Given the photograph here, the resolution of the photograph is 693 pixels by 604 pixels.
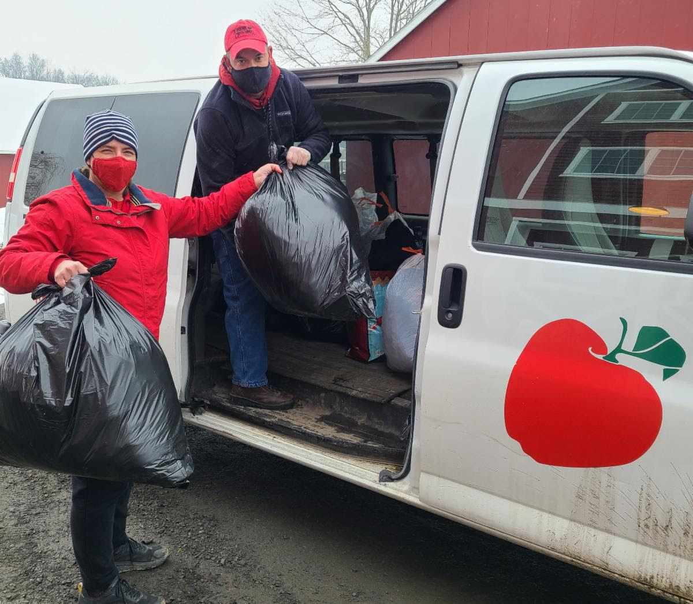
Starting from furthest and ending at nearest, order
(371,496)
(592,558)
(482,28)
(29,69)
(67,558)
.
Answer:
(29,69) > (482,28) > (371,496) > (67,558) > (592,558)

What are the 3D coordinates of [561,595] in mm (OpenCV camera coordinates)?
(855, 1167, 2561)

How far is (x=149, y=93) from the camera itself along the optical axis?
3402 mm

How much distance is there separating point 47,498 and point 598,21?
9684 mm

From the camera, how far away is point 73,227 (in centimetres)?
218

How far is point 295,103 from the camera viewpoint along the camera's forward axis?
296cm

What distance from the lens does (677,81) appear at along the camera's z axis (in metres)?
1.89

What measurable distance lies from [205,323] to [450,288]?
1.65 metres

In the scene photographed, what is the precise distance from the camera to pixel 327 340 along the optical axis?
4.02 m

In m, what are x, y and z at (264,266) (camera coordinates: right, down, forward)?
(-0.34, -0.15, 2.67)

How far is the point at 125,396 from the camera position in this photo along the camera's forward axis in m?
2.06

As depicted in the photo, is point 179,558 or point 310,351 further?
point 310,351

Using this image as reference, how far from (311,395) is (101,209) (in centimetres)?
149

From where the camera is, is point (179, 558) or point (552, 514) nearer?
point (552, 514)

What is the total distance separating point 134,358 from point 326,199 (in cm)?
104

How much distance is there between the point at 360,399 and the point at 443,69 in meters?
1.52

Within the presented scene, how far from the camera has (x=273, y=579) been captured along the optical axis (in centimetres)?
262

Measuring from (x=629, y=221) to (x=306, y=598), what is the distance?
1.82 metres

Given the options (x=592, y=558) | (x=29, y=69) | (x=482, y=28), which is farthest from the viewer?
(x=29, y=69)

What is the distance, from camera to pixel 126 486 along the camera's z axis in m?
2.42

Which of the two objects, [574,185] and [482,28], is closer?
[574,185]

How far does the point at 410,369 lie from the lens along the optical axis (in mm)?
3279

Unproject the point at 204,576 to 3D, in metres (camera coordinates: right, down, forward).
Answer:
(-0.58, 1.12, 2.63)
